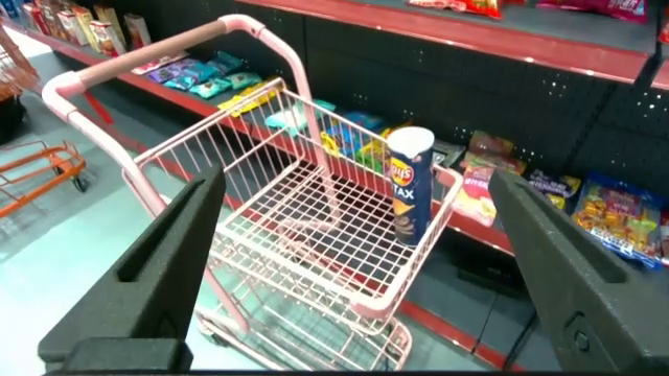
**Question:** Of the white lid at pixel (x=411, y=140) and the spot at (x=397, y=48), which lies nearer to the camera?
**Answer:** the white lid at pixel (x=411, y=140)

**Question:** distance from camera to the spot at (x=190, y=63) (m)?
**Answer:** 1.404 metres

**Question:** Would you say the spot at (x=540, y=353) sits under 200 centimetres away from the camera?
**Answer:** yes

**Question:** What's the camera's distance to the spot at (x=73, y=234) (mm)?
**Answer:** 1457 millimetres

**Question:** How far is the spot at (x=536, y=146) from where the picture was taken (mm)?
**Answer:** 907 millimetres

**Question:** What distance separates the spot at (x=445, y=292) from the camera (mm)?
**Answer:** 1092 millimetres

